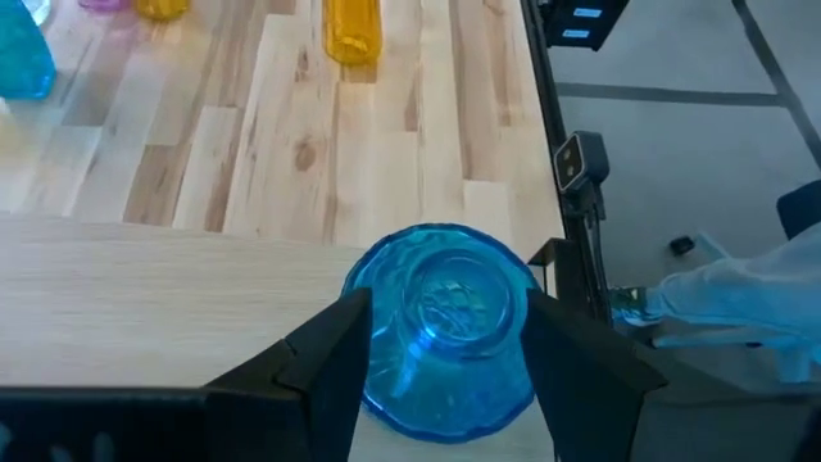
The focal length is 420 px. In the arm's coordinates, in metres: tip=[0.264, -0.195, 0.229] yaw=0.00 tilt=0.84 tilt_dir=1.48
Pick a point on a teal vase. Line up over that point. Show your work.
Teal vase: pixel (441, 326)
Going straight down, the gripper lands at: (451, 307)
Gap right in the image ≈ -0.003 m
Gap up in the image ≈ -0.005 m
Image right, in the arm's axes = (cos(yaw), sin(yaw)) = (cos(0.00), sin(0.00)) = (1.000, 0.000)
Image up, in the arm's axes = (-sin(yaw), cos(yaw)) = (0.000, 1.000)
Move = gap right × image right + gap up × image up = -0.003 × (1.000, 0.000) + (-0.005) × (0.000, 1.000) = (-0.003, -0.005) m
New position = tip + move = (0.264, -0.195) + (-0.003, -0.005) = (0.261, -0.200) m
Distance to move = √((-0.003)² + (-0.005)²) = 0.006 m
Lined up before the move (within 0.02 m)? 0.006 < 0.02, so yes
